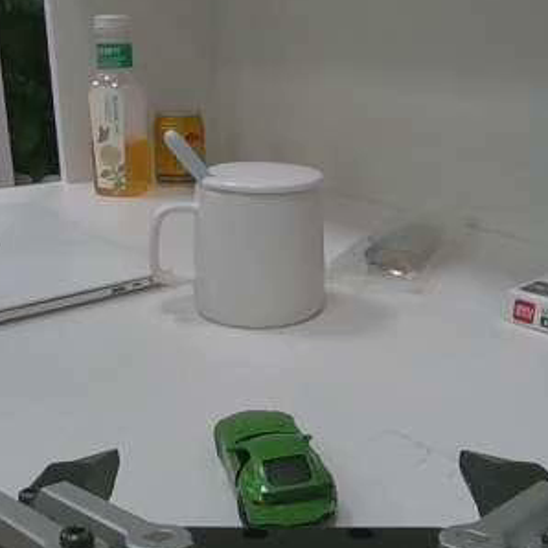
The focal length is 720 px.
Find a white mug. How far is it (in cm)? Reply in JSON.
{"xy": [258, 210], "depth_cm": 45.5}
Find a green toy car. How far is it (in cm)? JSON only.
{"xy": [284, 482], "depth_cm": 28.0}
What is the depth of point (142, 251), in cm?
61.5
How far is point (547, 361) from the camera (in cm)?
42.9
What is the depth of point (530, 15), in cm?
62.2
